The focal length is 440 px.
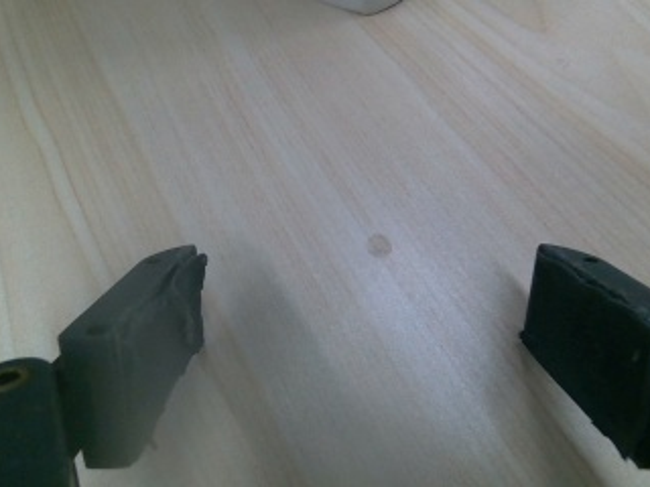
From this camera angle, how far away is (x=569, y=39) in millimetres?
139

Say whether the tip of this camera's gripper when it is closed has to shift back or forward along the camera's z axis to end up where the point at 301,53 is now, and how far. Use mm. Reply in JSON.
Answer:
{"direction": "forward", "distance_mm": 30}

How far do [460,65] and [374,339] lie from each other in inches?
3.55

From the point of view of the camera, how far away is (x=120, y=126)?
0.442ft

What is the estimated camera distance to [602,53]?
0.445 ft

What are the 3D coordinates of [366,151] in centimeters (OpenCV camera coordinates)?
(1.2, -2.6, 12.6)

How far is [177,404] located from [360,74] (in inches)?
4.21

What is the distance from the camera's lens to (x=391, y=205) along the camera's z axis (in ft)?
0.386

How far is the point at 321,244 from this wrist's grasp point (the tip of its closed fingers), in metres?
0.012

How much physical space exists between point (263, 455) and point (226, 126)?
9.0cm

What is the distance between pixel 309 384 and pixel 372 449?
1.9cm

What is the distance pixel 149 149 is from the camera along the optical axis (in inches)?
5.13

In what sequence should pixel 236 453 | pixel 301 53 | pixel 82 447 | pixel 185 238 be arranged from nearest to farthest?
pixel 82 447
pixel 236 453
pixel 185 238
pixel 301 53

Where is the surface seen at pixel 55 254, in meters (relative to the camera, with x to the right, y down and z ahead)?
(-0.072, 0.003, 0.118)

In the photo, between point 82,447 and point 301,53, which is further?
point 301,53

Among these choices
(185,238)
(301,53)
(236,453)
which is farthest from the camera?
(301,53)

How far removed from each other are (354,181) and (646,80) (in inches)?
3.71

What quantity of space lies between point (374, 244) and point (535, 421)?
53mm

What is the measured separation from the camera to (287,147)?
0.419 feet

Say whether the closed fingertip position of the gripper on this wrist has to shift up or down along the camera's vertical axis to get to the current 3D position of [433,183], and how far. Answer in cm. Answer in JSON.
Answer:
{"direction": "up", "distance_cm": 2.3}

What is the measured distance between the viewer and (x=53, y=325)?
10.9 centimetres

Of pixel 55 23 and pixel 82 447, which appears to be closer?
pixel 82 447

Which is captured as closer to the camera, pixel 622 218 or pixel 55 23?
pixel 622 218

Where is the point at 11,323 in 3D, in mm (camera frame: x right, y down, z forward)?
(-79, 20, 110)

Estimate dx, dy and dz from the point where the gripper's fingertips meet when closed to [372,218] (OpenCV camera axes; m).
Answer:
(0.003, -0.013, 0.004)

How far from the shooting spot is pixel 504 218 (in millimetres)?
115

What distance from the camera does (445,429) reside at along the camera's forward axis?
0.095 metres
